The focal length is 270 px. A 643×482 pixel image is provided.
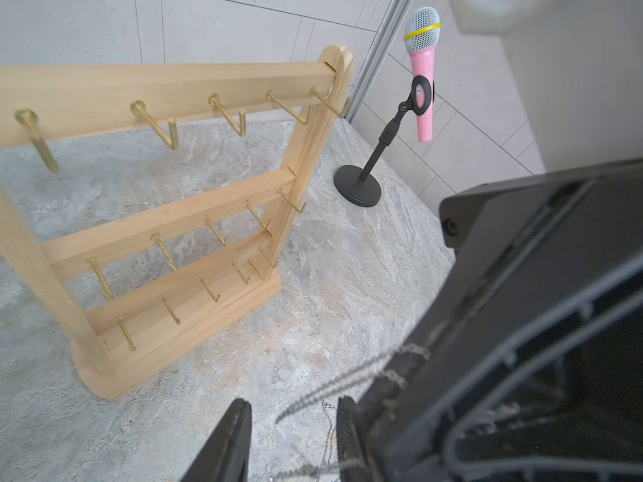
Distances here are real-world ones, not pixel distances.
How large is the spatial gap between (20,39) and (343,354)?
583 millimetres

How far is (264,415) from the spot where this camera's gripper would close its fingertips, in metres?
0.245

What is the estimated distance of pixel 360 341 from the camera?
39.8cm

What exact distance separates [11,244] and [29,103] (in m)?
0.063

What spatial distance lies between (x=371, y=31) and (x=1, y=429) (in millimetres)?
875

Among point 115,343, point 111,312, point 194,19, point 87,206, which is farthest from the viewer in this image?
point 194,19

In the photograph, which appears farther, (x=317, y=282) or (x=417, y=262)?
(x=417, y=262)

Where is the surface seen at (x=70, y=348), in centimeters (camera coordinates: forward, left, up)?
(25.1, 26.1, -10.4)

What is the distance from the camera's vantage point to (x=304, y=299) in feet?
1.314

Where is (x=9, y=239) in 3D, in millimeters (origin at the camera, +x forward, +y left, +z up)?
(107, 139, 1)

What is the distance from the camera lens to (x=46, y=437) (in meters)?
0.209

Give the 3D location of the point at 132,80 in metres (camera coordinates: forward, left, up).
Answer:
(0.112, 0.083, 0.065)

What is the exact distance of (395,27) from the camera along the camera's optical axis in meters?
0.679

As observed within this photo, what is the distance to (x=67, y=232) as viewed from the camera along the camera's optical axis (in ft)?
1.026

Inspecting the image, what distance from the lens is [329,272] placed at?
45.1 cm

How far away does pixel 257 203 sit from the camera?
0.246 m

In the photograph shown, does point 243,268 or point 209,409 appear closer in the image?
point 209,409

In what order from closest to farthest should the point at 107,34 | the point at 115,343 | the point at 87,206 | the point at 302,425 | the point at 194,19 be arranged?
the point at 115,343, the point at 302,425, the point at 87,206, the point at 107,34, the point at 194,19

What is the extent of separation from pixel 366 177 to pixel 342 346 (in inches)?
14.95

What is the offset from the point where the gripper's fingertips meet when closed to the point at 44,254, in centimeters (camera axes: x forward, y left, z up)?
(3.4, 13.6, 4.8)

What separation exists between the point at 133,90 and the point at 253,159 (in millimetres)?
433

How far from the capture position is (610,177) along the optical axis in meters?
0.066

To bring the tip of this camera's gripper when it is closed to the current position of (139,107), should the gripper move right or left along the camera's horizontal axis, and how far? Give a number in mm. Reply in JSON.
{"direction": "left", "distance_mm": 73}

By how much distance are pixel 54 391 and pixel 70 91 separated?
27.9 centimetres

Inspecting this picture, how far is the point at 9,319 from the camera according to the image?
24.3cm

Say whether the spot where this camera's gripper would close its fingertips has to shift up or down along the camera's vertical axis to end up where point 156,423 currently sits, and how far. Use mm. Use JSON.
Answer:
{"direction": "down", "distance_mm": 117}

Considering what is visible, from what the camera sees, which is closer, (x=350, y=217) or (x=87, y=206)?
(x=87, y=206)
